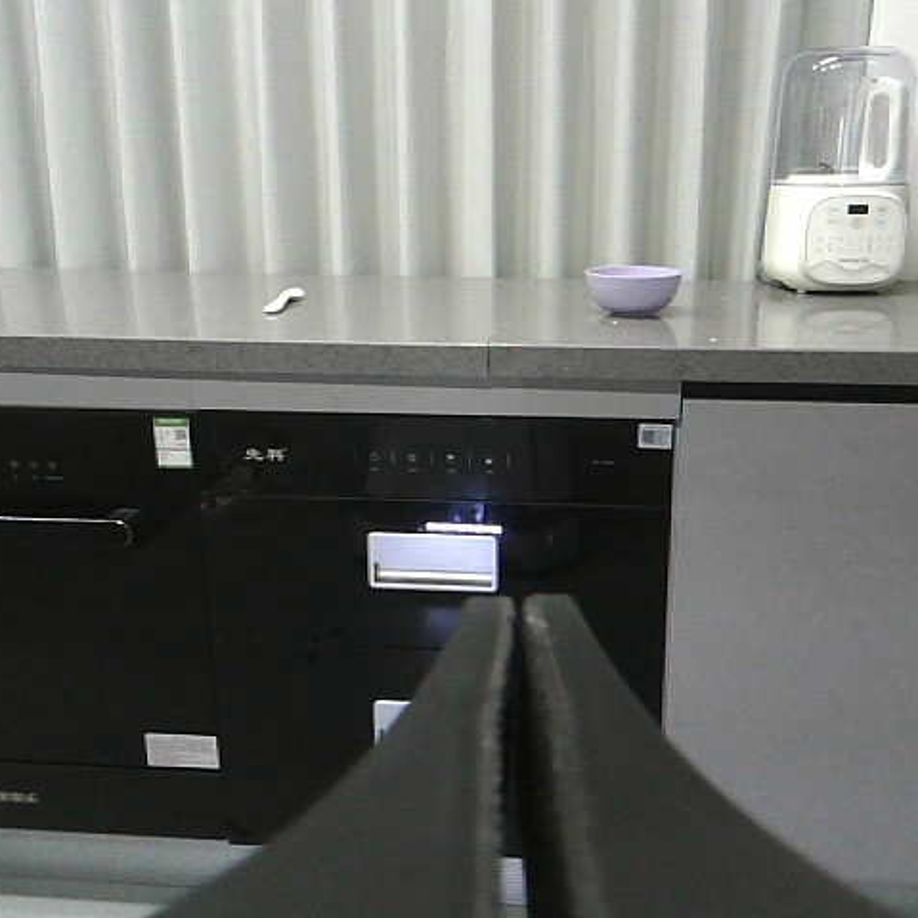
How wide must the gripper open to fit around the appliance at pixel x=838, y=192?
0.22 m
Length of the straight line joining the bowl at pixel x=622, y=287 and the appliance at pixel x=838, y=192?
0.43 m
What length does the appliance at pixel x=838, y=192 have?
0.36 m
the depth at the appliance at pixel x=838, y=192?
1.44 m
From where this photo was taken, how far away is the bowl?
1.26 m
